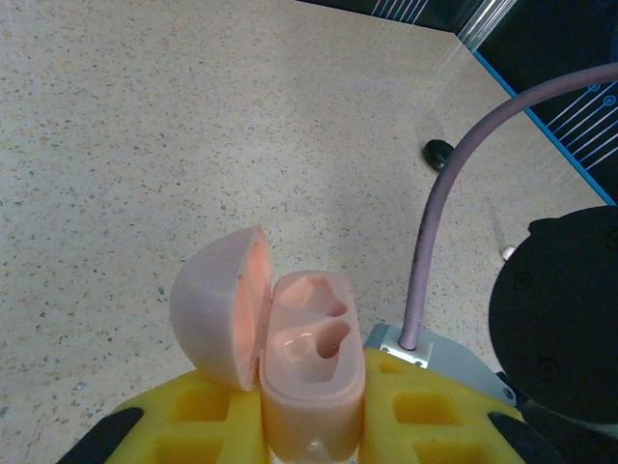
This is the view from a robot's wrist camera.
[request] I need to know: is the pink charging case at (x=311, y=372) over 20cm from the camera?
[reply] Nope.
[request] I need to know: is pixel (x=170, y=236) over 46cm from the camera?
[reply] Nope.
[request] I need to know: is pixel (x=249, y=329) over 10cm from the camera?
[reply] Nope.
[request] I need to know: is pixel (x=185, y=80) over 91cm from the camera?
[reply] Nope.
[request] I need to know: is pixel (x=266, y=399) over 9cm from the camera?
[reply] Nope.
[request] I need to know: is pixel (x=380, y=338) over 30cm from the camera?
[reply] Nope.
